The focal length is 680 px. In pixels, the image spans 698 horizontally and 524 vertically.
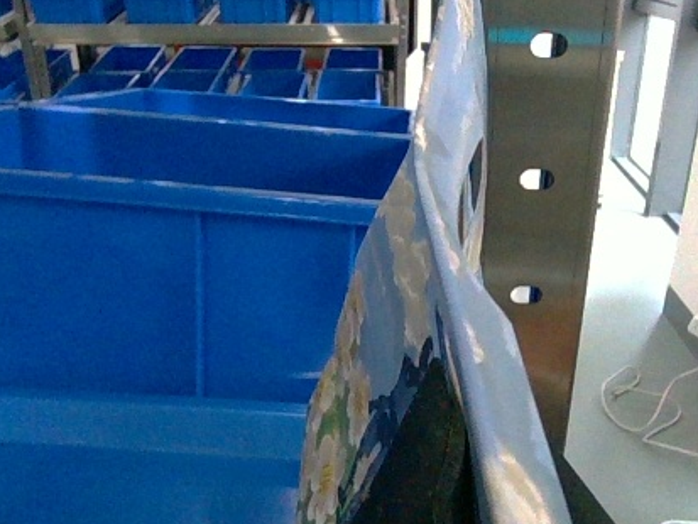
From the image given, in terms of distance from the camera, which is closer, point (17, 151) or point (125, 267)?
point (125, 267)

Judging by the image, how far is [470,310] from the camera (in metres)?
0.083

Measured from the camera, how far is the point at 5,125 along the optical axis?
0.775 metres

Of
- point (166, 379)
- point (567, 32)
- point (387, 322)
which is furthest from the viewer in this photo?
point (166, 379)

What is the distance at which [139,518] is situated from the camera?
413 millimetres

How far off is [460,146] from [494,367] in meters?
0.047

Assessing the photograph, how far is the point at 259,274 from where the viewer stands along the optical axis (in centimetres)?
45.4

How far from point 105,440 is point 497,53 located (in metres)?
0.379

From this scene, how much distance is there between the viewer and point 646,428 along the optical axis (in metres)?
1.687

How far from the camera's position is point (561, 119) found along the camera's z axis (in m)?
0.231

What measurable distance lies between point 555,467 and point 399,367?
0.040m

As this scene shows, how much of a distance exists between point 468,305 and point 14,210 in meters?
0.434

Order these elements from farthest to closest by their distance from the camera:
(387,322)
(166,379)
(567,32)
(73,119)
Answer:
(73,119), (166,379), (567,32), (387,322)

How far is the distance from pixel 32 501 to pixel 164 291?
0.473ft

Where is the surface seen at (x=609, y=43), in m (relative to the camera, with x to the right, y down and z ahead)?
(0.088, -0.074, 0.219)

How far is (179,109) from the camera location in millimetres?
1072

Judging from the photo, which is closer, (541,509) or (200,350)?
(541,509)

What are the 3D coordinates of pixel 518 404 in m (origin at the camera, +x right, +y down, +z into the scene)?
(0.019, 0.016, 0.077)

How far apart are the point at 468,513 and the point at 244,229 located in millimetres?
381

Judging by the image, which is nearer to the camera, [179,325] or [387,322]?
[387,322]

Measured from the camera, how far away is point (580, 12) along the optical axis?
0.702ft

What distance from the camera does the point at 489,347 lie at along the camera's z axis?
0.080 metres

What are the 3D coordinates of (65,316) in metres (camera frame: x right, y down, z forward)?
(-0.190, 0.037, 0.475)
